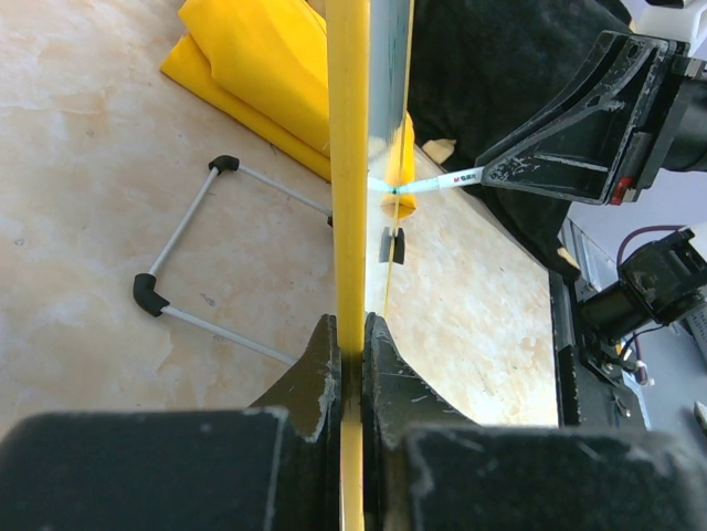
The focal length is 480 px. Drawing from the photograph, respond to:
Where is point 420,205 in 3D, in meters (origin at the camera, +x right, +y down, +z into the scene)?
(0.075, -0.068, 0.536)

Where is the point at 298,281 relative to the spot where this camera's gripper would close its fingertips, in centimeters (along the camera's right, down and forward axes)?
(-3.9, -0.8, 19.1)

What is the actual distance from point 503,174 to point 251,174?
7.58 inches

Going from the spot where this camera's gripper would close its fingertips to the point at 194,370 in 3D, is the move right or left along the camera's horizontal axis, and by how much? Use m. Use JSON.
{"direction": "left", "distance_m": 0.084}

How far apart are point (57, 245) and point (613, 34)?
0.347m

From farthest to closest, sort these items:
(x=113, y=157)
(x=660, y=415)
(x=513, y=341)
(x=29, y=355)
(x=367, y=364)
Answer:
(x=660, y=415), (x=513, y=341), (x=113, y=157), (x=29, y=355), (x=367, y=364)

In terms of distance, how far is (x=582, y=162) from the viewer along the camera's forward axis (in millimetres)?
301

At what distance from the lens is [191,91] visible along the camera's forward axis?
1.294 feet

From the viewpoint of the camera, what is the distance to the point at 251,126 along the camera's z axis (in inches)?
16.16

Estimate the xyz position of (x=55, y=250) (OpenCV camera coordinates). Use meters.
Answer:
(-0.153, -0.008, 0.244)

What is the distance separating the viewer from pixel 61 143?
28.5cm

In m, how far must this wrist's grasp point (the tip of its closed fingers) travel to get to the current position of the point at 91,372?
0.144

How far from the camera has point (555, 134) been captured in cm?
29.5

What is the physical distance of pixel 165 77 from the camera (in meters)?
0.386

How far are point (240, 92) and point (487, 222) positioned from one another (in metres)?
0.368

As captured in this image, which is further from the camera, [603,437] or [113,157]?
[113,157]

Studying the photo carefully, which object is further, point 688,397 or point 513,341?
point 688,397

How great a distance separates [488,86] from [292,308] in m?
0.415

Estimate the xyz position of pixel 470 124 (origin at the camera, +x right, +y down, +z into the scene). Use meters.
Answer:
(0.150, -0.181, 0.613)

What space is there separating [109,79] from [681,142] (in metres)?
0.389

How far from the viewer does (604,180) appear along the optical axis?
0.300 m

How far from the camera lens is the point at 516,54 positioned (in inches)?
22.47

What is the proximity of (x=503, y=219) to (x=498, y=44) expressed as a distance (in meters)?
0.223

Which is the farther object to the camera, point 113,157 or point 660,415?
point 660,415

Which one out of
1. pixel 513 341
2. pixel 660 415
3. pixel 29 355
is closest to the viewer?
pixel 29 355

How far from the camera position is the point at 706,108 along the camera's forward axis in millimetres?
285

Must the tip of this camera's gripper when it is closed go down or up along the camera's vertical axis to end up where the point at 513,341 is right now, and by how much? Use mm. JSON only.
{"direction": "down", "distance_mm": 57}
